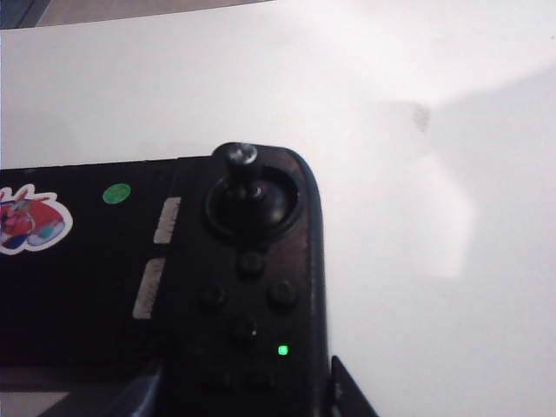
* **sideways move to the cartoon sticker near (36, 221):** 0.08m left
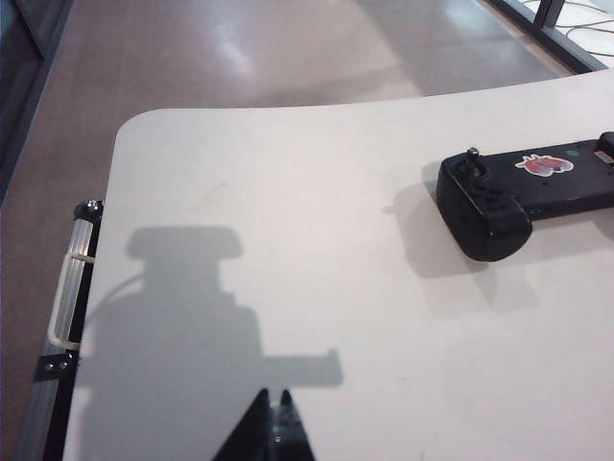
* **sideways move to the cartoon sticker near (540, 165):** 0.21m right
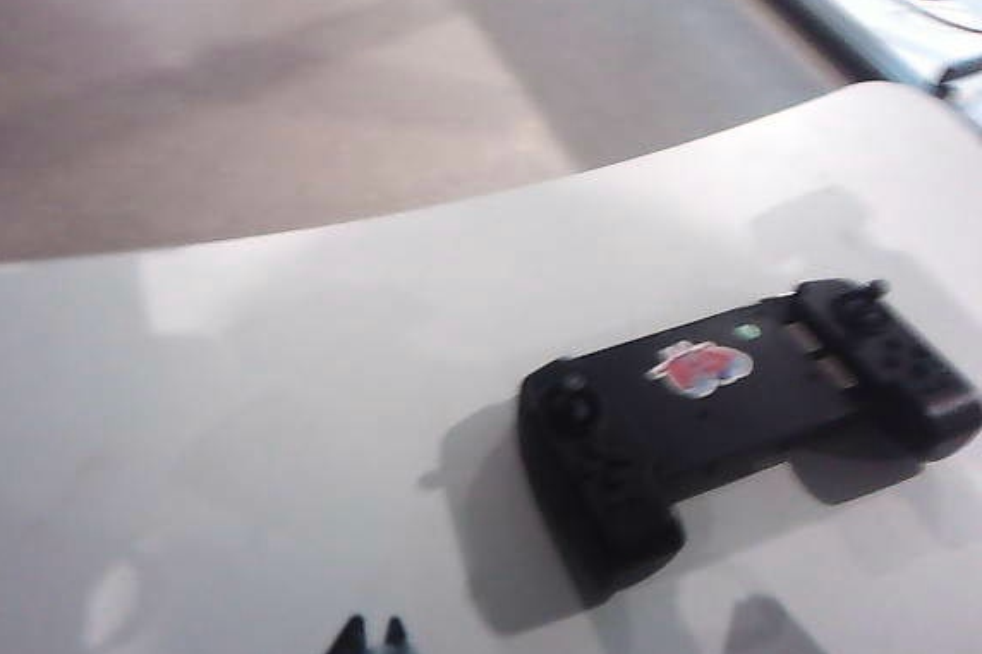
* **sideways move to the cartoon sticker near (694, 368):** 0.13m right
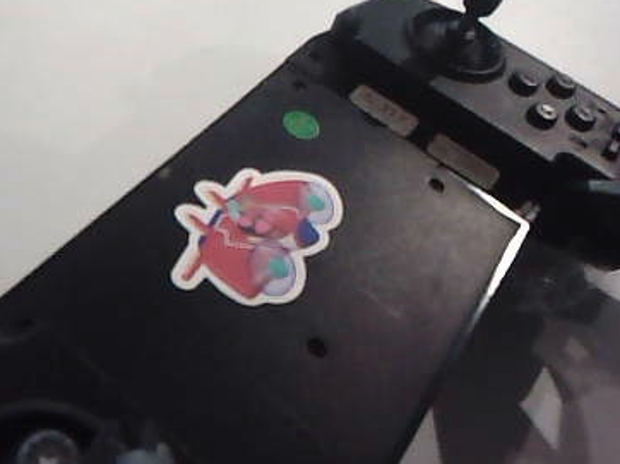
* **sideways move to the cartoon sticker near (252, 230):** 0.02m right
